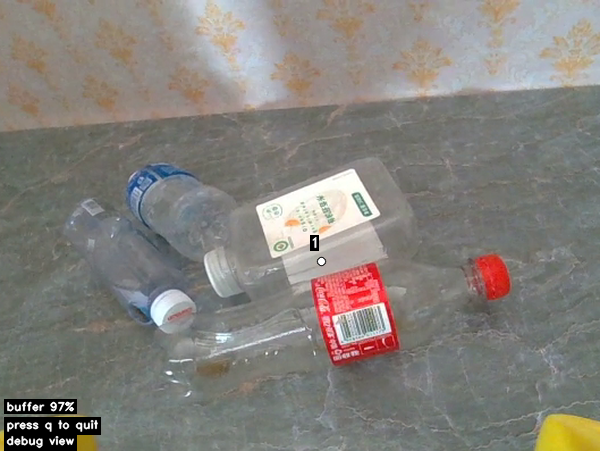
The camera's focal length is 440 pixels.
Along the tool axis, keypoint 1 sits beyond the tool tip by 22.6 centimetres.
